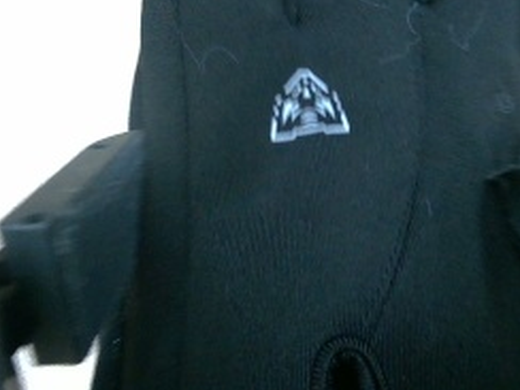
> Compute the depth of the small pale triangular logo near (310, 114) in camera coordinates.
104 mm
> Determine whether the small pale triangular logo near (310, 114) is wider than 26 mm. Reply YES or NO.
NO
